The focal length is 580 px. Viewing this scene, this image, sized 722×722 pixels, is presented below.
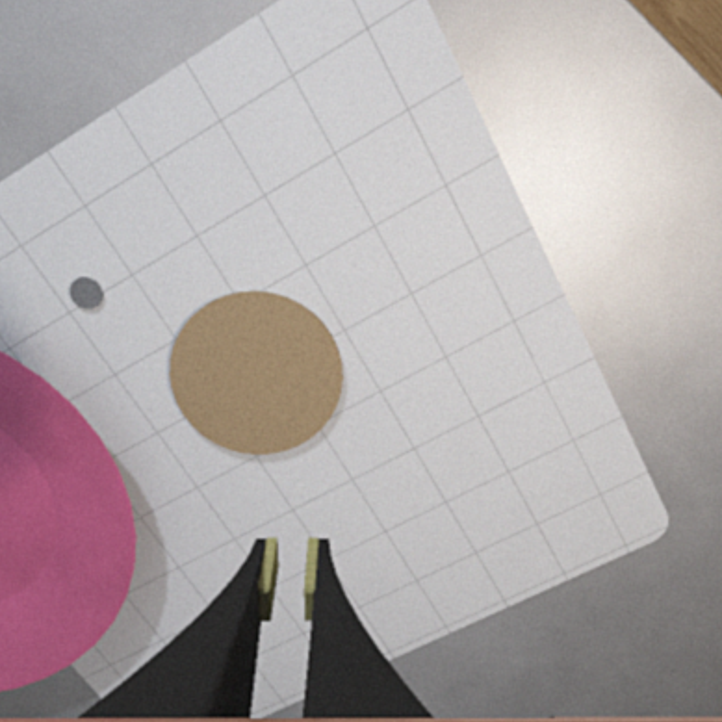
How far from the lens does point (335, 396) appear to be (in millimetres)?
334

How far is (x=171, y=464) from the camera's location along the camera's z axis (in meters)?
0.349

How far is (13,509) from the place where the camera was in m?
0.350

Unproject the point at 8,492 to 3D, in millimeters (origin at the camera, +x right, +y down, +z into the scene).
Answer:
(-214, 79, 346)

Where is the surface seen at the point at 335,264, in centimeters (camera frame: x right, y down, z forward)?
(-1.5, -5.3, 31.3)

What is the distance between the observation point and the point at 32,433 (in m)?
0.328

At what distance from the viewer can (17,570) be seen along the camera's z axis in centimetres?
36.4

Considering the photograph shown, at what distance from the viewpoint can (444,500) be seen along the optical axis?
0.365 meters

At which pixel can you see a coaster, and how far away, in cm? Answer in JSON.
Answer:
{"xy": [257, 372], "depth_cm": 32.7}

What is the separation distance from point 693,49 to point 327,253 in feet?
2.819

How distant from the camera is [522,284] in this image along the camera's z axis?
32.2cm

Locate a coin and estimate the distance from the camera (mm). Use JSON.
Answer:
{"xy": [86, 292], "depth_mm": 309}

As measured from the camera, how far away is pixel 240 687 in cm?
8.8
